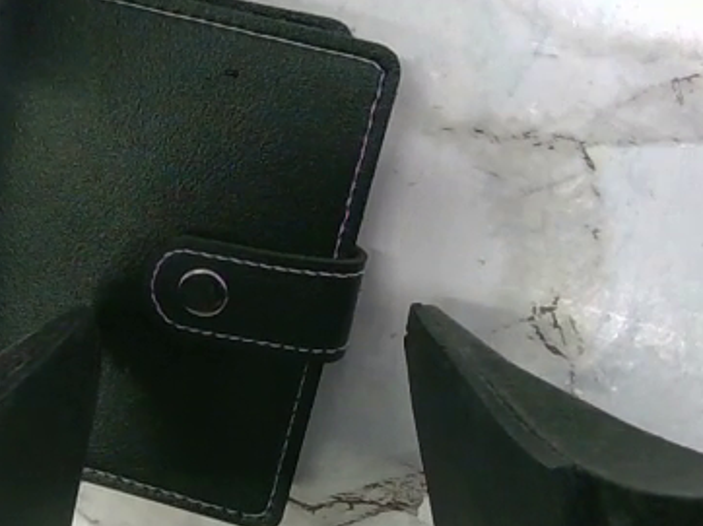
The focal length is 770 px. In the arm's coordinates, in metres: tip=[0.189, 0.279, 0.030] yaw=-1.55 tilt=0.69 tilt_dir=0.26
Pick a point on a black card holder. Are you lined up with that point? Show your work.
Black card holder: at (179, 152)
Going straight down, the gripper lands at: (249, 326)
Gap right in the image ≈ -0.012 m
Gap up in the image ≈ 0.033 m
Image right, in the arm's axes = (cos(yaw), sin(yaw)) = (cos(-1.55), sin(-1.55)) = (0.021, -1.000)
Image up, in the arm's axes = (-sin(yaw), cos(yaw)) = (1.000, 0.021)
Move = gap right * image right + gap up * image up = -0.012 * (0.021, -1.000) + 0.033 * (1.000, 0.021) = (0.033, 0.013) m
New position = tip + move = (0.189, 0.279) + (0.033, 0.013) = (0.222, 0.292) m
Length of the move = sqrt(0.033^2 + 0.013^2) = 0.035 m
Lined up (within 0.02 m)? 0.035 >= 0.02, so no
